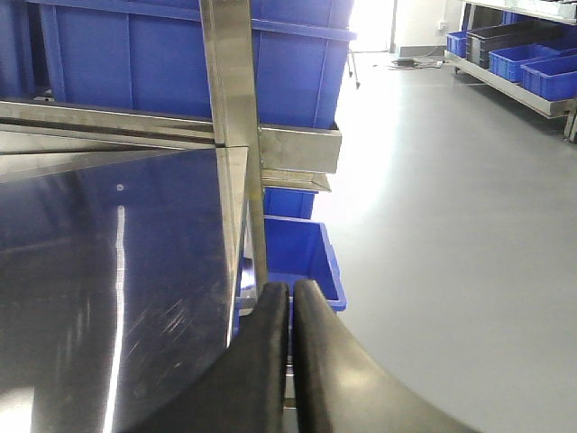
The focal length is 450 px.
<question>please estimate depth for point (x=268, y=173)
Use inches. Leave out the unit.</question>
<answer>29.8</answer>
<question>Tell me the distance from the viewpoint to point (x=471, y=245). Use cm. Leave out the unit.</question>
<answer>180.6</answer>
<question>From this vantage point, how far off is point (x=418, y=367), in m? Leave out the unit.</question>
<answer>1.267</answer>
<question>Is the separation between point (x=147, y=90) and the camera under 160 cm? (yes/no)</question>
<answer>yes</answer>
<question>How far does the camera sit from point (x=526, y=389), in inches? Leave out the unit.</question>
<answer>47.1</answer>
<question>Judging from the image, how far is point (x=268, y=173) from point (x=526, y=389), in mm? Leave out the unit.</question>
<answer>967</answer>
